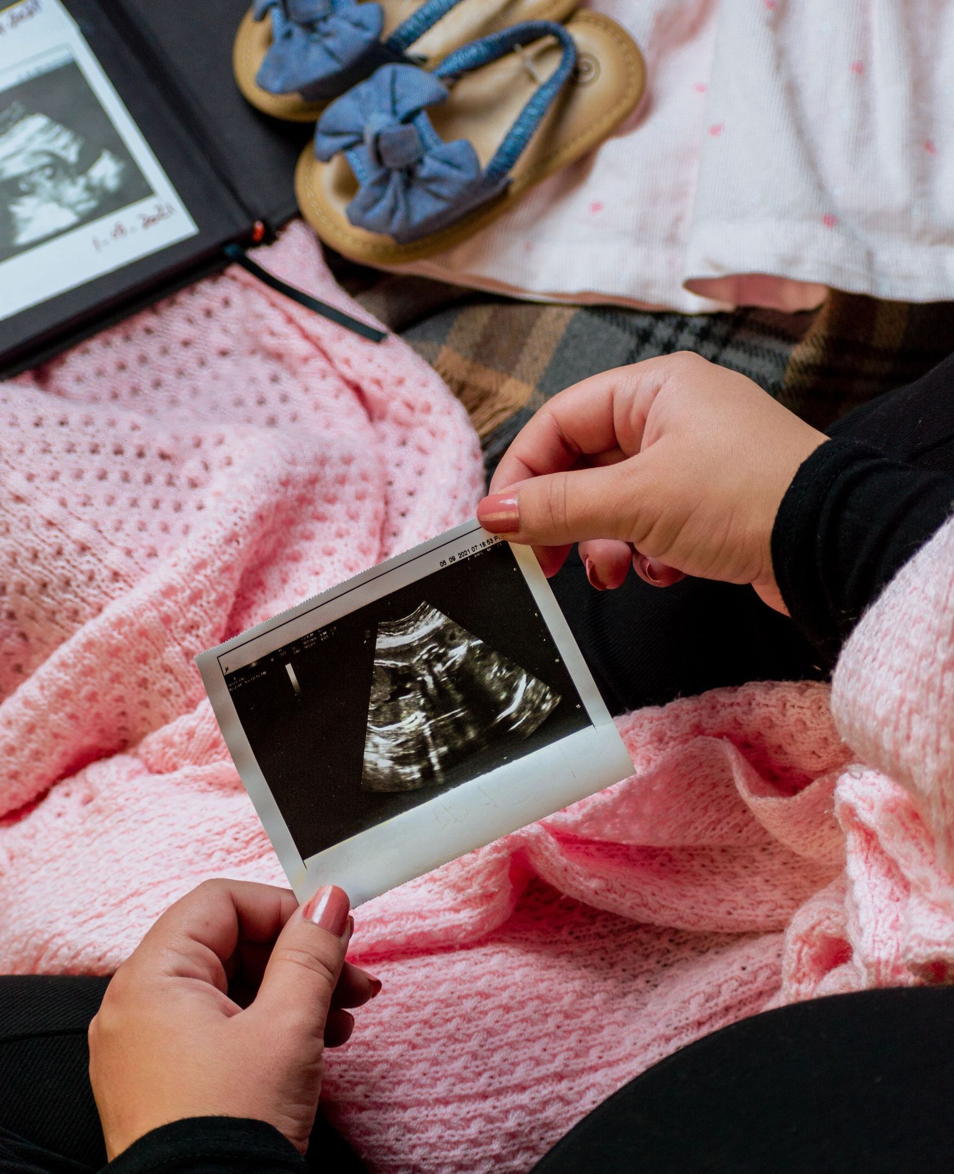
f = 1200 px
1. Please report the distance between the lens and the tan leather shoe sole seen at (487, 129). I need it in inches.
The camera is 14.5 in from the tan leather shoe sole seen at (487, 129).
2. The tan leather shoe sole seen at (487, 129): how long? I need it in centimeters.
11.3 cm, roughly.
